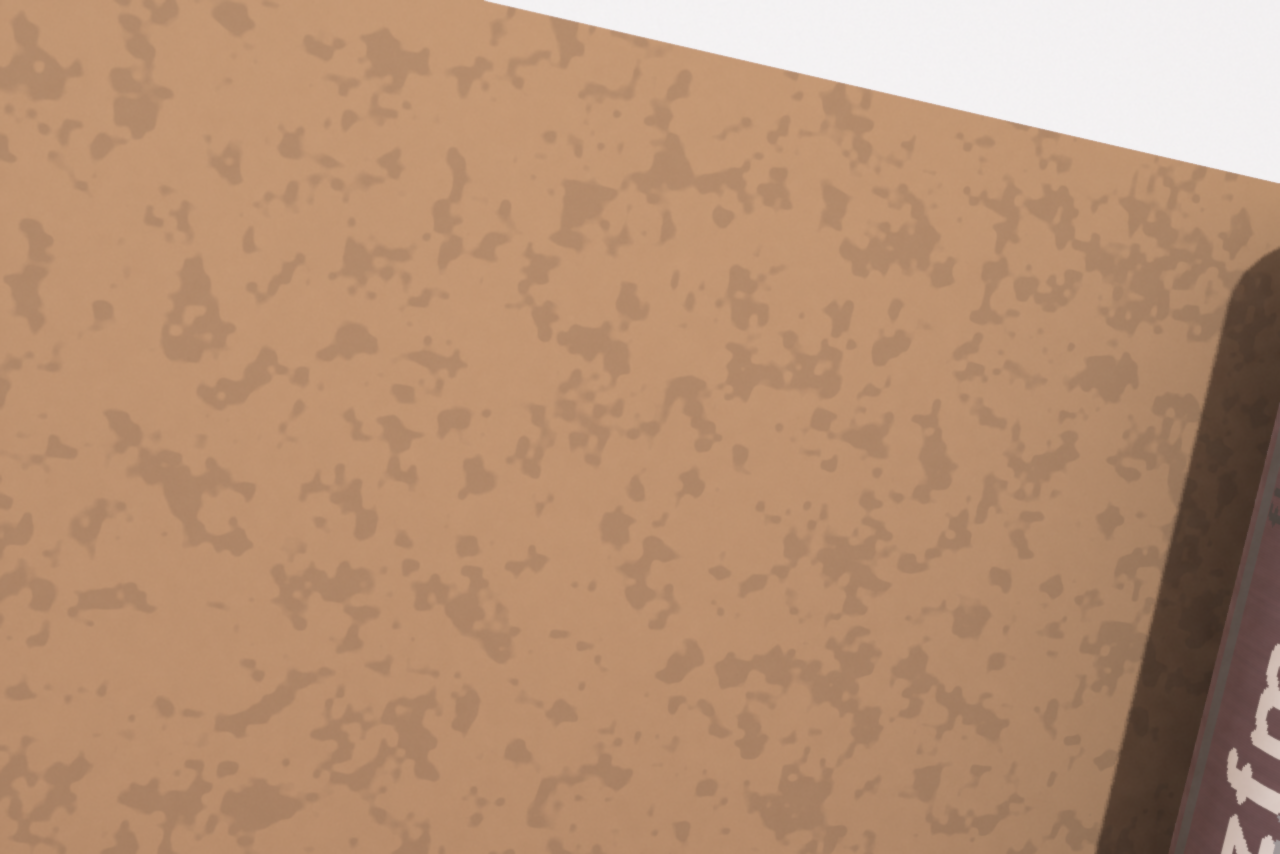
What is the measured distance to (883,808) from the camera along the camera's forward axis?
219 millimetres

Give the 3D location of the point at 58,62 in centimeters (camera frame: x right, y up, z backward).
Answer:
(-5.4, 3.4, -17.7)

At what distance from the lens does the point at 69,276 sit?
181 millimetres

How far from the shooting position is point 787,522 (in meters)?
0.209

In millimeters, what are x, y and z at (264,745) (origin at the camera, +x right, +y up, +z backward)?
(-39, -33, -195)

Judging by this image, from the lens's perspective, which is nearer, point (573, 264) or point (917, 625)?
point (573, 264)

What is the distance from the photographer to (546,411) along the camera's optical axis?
198mm

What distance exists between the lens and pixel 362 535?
0.194 meters

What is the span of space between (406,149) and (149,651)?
0.185 feet

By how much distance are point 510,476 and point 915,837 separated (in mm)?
67

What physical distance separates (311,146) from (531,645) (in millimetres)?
57

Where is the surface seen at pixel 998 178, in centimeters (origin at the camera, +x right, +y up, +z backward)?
(3.9, 2.7, -20.9)

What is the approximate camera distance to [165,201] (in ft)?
0.597

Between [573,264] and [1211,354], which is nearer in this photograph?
[573,264]

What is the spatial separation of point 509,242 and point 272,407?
2.9 centimetres

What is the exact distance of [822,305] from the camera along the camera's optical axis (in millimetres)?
205

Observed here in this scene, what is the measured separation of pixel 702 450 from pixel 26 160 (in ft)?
0.245

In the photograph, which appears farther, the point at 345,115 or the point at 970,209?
the point at 970,209

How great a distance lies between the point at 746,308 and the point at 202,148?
59 mm

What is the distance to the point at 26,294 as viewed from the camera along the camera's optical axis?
0.590 feet

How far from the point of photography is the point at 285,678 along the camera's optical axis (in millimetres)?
194
